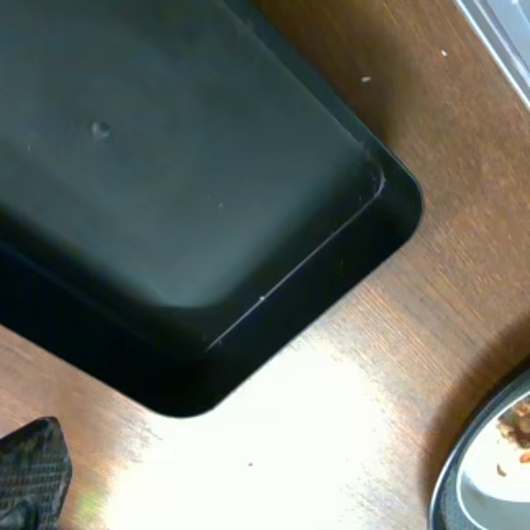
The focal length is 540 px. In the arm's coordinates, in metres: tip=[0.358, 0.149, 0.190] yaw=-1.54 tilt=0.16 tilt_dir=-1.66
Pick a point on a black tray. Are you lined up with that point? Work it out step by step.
Black tray: pixel (87, 150)
Where the gripper would land: (270, 142)
Gap right in the image ≈ -0.090 m
Gap up in the image ≈ -0.001 m
Image right, in the arm's axes = (cos(yaw), sin(yaw)) = (cos(-1.54), sin(-1.54)) = (0.031, -1.000)
Image up, in the arm's axes = (-sin(yaw), cos(yaw)) = (1.000, 0.031)
Move = gap right × image right + gap up × image up = -0.090 × (0.031, -1.000) + (-0.001) × (1.000, 0.031) = (-0.004, 0.090) m
New position = tip + move = (0.358, 0.149) + (-0.004, 0.090) = (0.354, 0.239) m
Distance to move = √((-0.004)² + 0.090²) = 0.090 m
Lined up (within 0.02 m)? 0.090 ≥ 0.02, so no
